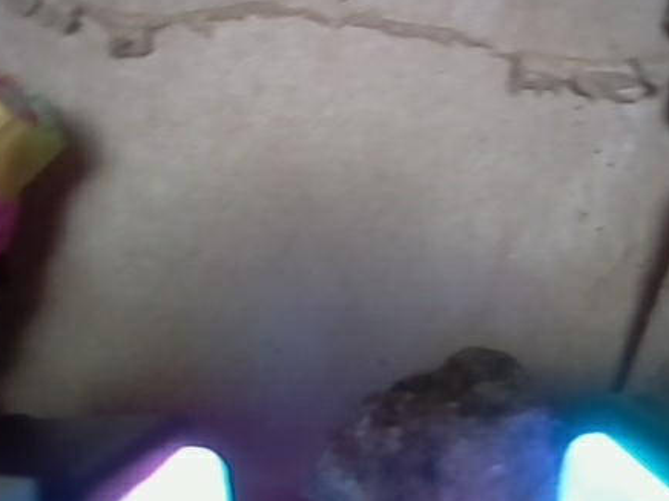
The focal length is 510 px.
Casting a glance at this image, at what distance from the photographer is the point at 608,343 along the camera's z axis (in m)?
0.08

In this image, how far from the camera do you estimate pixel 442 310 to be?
0.258ft

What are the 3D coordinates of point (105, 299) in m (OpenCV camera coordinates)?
(-0.036, 0.008, 0.080)

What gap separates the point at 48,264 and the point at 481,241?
2.63 inches

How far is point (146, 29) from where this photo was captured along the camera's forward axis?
74mm

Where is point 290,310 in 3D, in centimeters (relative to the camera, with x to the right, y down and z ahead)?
(-0.7, 0.9, 7.9)

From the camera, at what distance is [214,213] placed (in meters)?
0.08

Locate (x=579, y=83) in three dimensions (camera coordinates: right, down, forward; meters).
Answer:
(0.036, -0.025, 0.073)

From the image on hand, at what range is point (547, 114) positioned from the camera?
0.243 feet

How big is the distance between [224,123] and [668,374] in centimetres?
8.0

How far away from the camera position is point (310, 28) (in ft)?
0.24

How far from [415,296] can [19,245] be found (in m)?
0.06

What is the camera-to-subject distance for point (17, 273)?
8.0cm

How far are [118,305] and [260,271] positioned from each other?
0.02m

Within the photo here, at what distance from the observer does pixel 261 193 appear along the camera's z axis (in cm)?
7.7

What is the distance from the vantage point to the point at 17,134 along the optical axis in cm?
6.0

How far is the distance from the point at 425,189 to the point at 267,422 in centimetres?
4.5

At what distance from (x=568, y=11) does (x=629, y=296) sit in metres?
0.04
